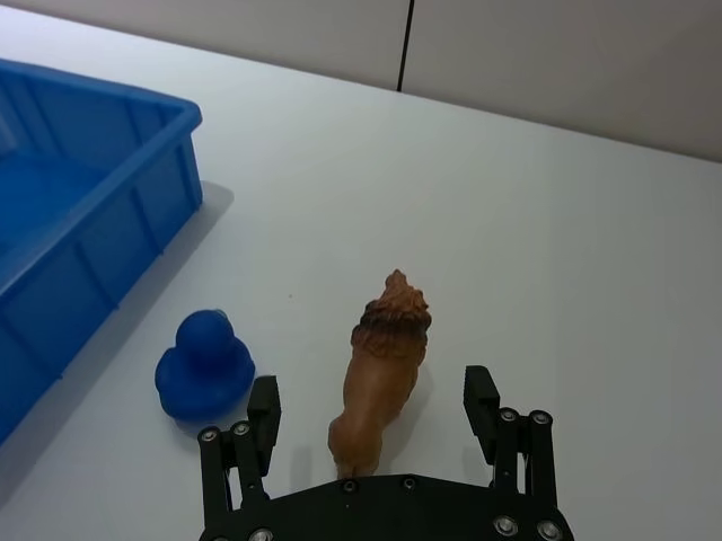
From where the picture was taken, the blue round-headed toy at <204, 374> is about 0.203 meters away.
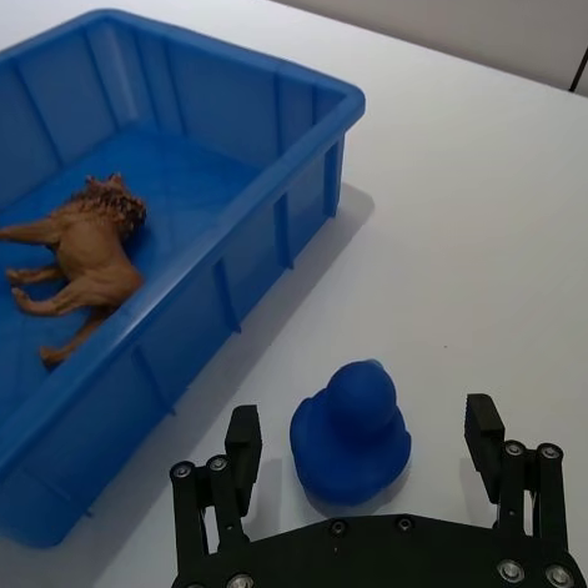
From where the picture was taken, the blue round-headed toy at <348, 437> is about 0.172 meters away.
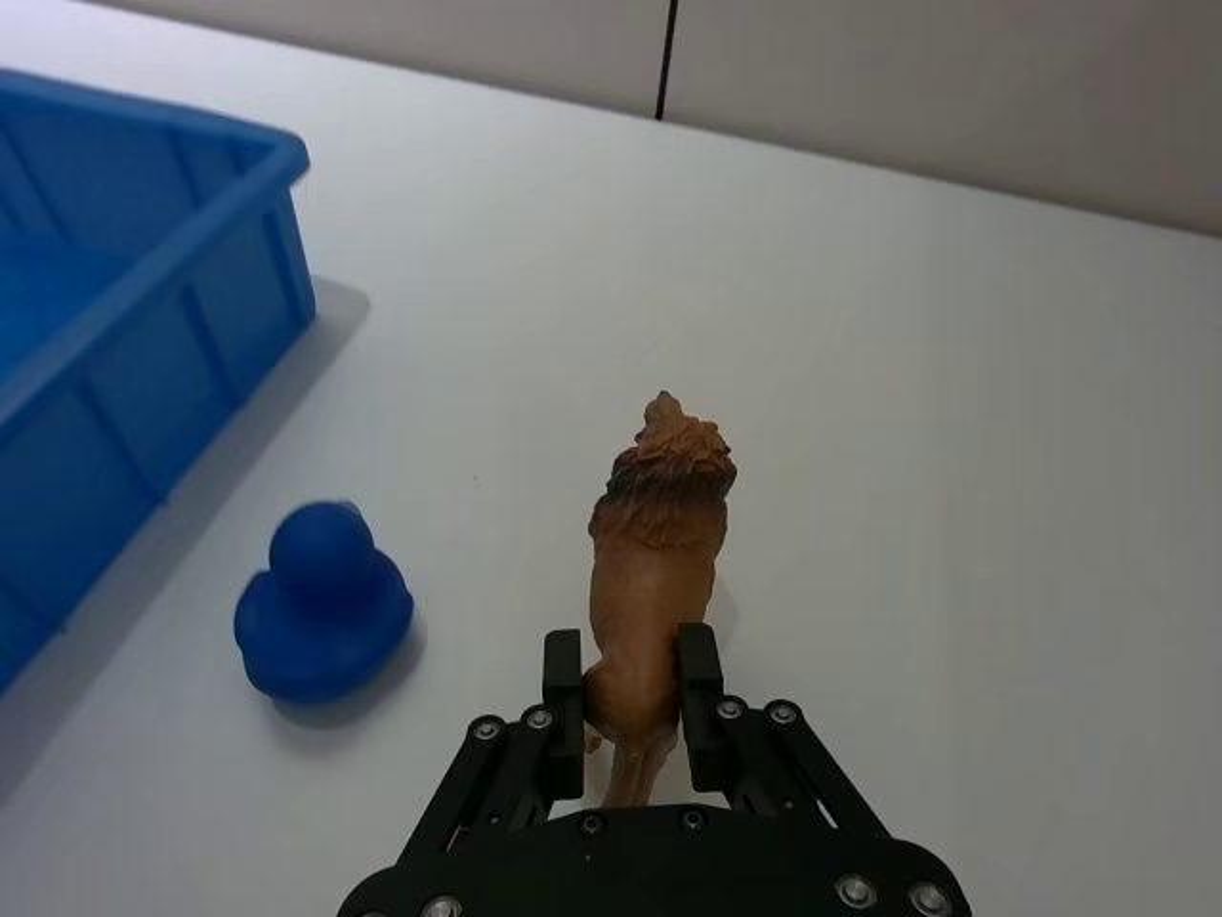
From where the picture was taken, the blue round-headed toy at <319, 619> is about 0.192 meters away.
